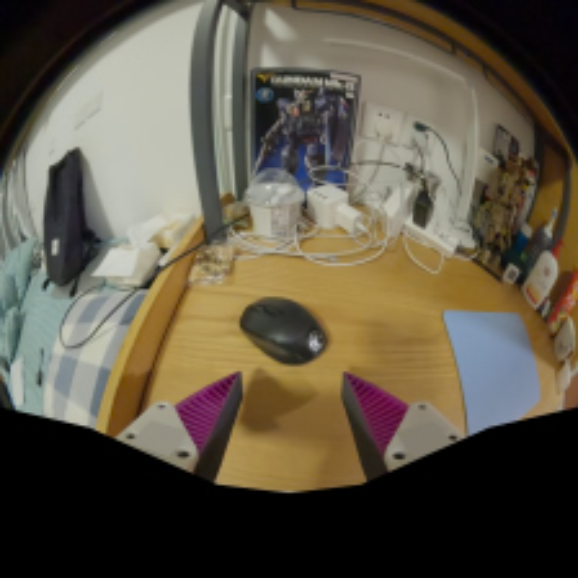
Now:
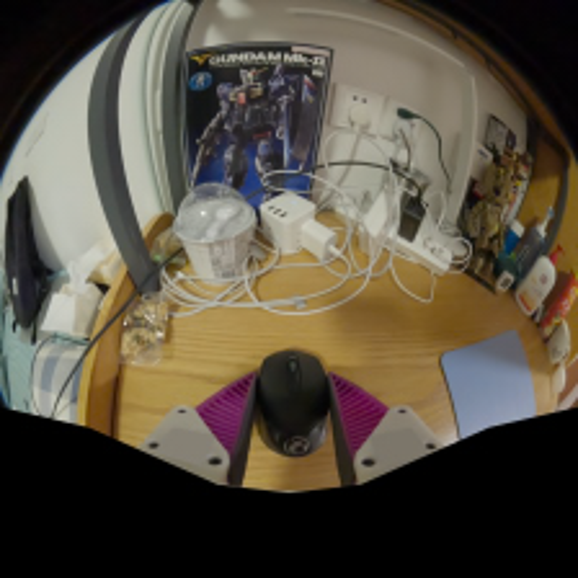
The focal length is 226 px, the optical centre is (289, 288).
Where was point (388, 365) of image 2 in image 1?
[397, 306]
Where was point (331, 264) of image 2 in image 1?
[358, 237]
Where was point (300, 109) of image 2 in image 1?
[337, 122]
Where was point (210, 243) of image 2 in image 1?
[272, 207]
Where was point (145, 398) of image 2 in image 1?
[204, 311]
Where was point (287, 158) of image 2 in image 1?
[328, 158]
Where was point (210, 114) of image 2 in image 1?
[271, 120]
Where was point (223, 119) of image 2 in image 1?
[281, 126]
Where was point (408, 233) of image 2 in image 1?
[420, 220]
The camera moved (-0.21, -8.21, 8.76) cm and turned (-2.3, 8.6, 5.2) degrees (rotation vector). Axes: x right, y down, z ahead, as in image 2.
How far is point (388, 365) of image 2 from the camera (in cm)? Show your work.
Match in image 1: (397, 306)
Lens distortion: too large to triangulate
Depth ≈ 22.1 cm
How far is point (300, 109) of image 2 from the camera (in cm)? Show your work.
Match in image 1: (337, 122)
Lens distortion: too large to triangulate
Depth ≈ 22.5 cm
